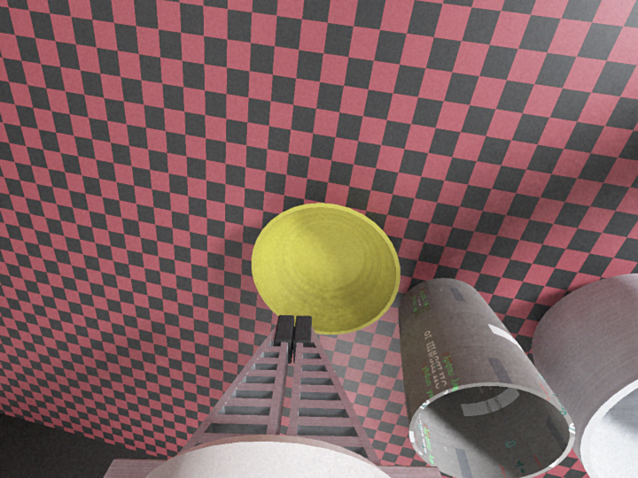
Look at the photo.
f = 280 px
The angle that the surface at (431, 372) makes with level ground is 89°.
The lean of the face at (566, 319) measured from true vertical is 12°.
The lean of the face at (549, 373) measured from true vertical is 7°.
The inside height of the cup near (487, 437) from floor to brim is 10.8 cm.
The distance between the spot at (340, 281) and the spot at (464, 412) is 13.9 cm.
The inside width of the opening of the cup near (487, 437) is 8.1 cm.
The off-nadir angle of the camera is 25°.
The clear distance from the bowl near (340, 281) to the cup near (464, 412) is 1.8 cm.
